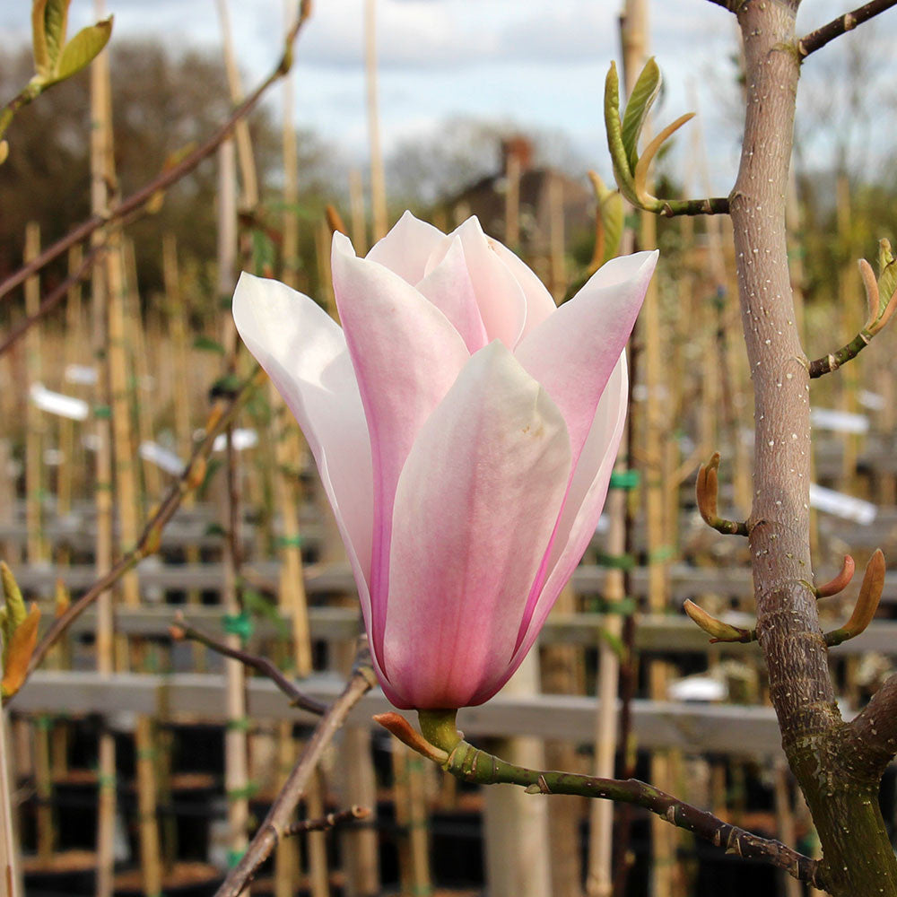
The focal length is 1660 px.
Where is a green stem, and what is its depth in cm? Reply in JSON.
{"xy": [609, 789], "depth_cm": 31.8}
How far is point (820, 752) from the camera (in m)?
0.316
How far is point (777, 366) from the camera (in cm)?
34.0
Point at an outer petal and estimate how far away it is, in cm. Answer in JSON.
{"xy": [390, 380], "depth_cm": 32.3}
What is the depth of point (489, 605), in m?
0.331
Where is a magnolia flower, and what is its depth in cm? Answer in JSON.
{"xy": [452, 438], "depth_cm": 31.4}
